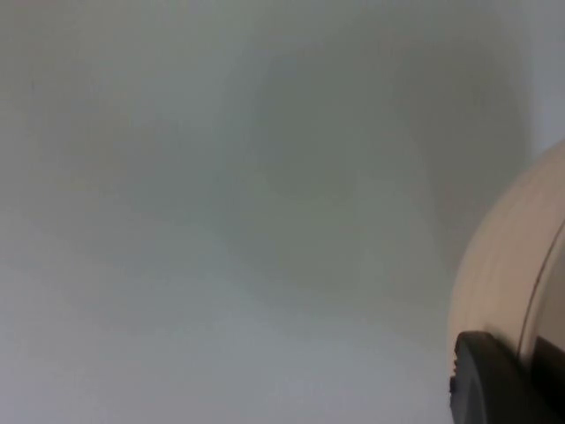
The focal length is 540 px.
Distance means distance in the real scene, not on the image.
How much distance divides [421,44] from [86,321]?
178 mm

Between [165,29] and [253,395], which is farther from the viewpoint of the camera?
[253,395]

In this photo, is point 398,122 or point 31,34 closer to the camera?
point 31,34

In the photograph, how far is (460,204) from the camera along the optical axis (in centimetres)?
24.6

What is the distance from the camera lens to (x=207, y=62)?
0.211m

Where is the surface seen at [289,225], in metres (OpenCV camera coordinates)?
(0.001, 0.002, 0.229)

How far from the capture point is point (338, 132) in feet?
0.749

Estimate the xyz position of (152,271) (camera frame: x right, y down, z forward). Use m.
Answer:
(-0.053, 0.020, 0.217)

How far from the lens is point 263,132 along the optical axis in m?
0.220

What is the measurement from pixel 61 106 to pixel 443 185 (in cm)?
16.1

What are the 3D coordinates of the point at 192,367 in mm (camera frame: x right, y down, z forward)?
(-39, 61, 226)

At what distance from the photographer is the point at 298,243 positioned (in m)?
0.231

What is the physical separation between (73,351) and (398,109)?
16.6cm

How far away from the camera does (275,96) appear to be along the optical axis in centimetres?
22.0

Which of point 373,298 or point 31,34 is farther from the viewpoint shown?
point 373,298

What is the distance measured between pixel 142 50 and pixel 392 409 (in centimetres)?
19.0

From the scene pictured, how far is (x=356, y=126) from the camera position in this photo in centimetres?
23.0

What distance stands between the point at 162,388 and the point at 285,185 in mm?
98

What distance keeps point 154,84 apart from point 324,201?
83mm

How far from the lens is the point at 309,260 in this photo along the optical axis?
233mm

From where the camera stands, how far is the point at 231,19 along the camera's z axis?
0.694 feet
